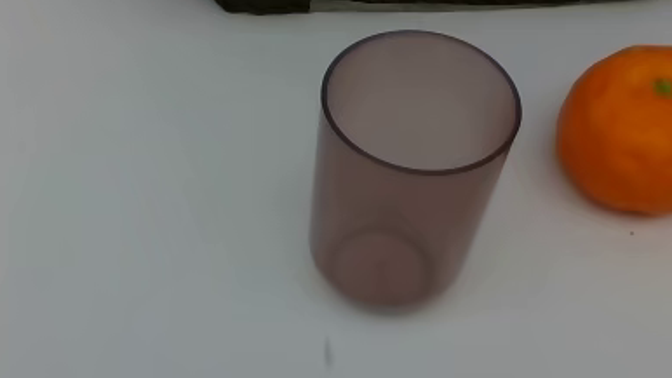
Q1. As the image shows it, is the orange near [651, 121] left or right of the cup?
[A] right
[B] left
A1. A

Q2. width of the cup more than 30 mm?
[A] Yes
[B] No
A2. A

